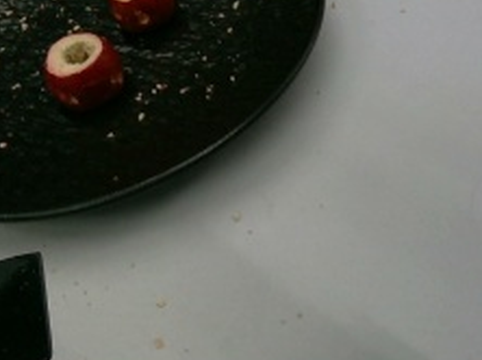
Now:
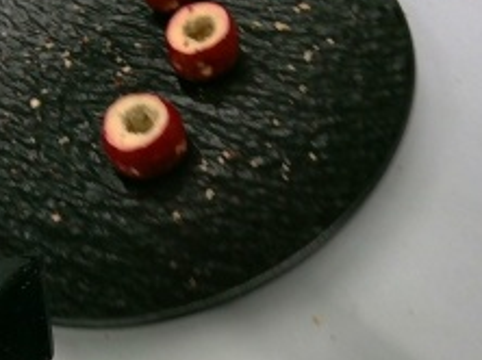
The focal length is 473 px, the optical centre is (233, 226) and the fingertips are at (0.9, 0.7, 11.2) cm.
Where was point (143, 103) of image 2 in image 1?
[82, 40]
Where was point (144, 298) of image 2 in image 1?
[72, 194]
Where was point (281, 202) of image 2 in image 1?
[203, 116]
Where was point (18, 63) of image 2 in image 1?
out of view
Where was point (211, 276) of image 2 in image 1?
[134, 174]
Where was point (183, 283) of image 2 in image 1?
[107, 180]
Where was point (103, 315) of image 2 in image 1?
[34, 209]
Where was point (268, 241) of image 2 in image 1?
[189, 145]
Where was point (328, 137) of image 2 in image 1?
[247, 63]
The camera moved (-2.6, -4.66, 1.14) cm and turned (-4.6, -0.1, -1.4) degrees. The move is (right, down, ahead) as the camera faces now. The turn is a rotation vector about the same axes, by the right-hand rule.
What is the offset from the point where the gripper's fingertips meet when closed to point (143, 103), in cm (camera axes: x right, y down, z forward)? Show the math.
Same point in image 1: (82, 40)
Lens distortion: small
Corrected for the turn = (82, 40) rotated by (4.6, 0.1, 1.4) degrees = (83, -9)
Disparity in y = -9 − 103 = -112 px
Pixels from centre = -9 − 226 = -235 px
Depth = (focal length × move down − pixels from centre × move ahead) / disparity = (473 × (-4.66) − (-235) × 1.14) / (-112) = (-2204.18 − (-267.9)) / (-112) = -1936.28 / (-112) = 17.3 cm
Right of the camera = (x − centre x) × depth / focal length = (143 − 233) × 17.3 / 473 = -3.3 cm
Down from the camera = (y − centre y) × depth / focal length = (103 − 226) × 17.3 / 473 = -4.5 cm
Offset = (right, down, depth) − fingertips = (-3.3, -4.5, 17.3) − (0.9, 0.7, 11.2) = (-4.2, -5.2, 6.1) cm
Between the fingers? no
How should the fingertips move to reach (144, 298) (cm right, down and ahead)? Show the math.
Same point in image 1: (72, 194)
Lens distortion: small
Corrected for the turn = (72, 194) rotated by (4.6, 0.1, 1.4) degrees = (73, 152)
Disparity in y = 152 − 298 = -146 px
Pixels from centre = 152 − 226 = -74 px
Depth = (focal length × move down − pixels from centre × move ahead) / disparity = (473 × (-4.66) − (-74) × 1.14) / (-146) = (-2204.18 − (-84.36)) / (-146) = -2119.82 / (-146) = 14.5 cm
Right of the camera = (x − centre x) × depth / focal length = (144 − 233) × 14.5 / 473 = -2.7 cm
Down from the camera = (y − centre y) × depth / focal length = (298 − 226) × 14.5 / 473 = 2.2 cm
Offset = (right, down, depth) − fingertips = (-2.7, 2.2, 14.5) − (0.9, 0.7, 11.2) = (-3.6, 1.5, 3.3) cm
Between the fingers? no
